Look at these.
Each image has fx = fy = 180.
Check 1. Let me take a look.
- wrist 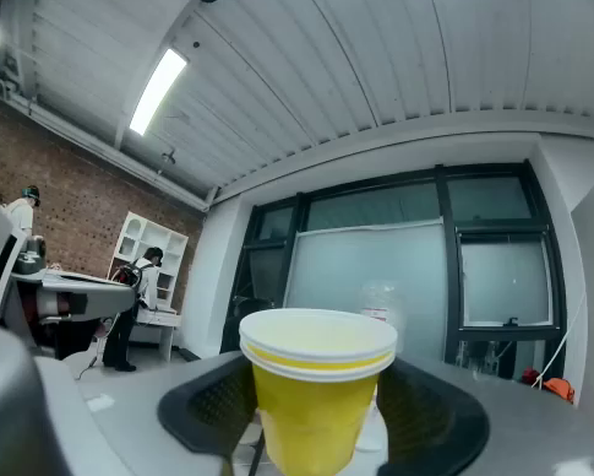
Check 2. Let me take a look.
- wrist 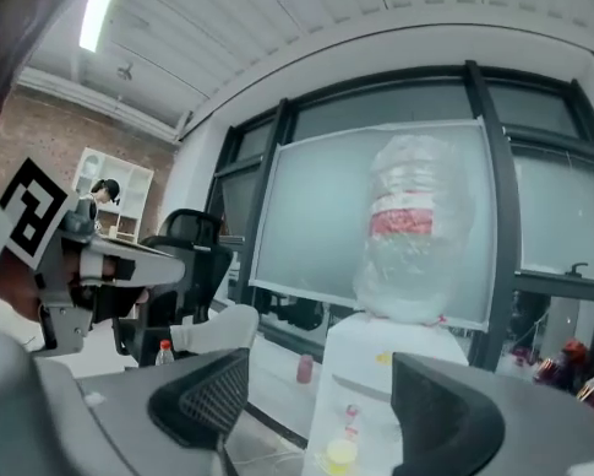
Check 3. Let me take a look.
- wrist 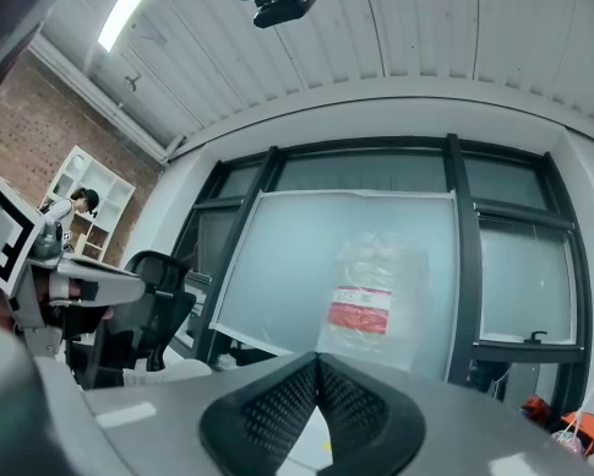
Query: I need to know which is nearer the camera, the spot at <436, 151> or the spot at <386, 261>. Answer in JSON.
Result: {"result": "spot at <386, 261>"}
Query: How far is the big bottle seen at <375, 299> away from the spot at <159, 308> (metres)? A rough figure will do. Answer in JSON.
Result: {"result_m": 0.9}
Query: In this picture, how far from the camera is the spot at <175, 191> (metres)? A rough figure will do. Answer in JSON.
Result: {"result_m": 2.0}
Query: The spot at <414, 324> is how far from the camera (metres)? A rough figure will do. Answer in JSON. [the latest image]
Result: {"result_m": 0.4}
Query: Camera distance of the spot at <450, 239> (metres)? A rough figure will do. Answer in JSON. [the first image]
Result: {"result_m": 1.2}
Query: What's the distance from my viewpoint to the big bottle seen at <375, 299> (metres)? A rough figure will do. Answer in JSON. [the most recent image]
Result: {"result_m": 0.4}
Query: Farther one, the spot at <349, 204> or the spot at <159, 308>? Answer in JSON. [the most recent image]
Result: {"result": "spot at <349, 204>"}
